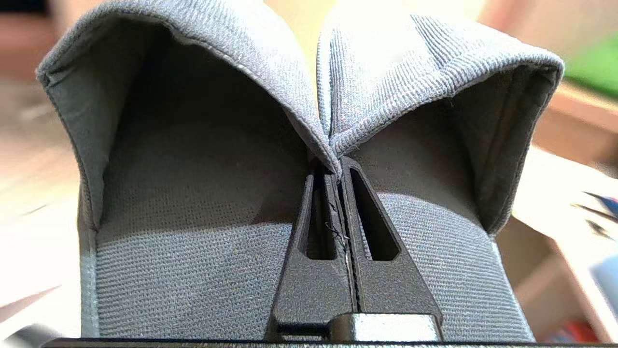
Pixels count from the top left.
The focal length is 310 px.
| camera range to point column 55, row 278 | 796 millimetres |
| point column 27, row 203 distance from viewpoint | 953 millimetres |
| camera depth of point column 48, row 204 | 963 millimetres |
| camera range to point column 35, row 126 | 1186 millimetres |
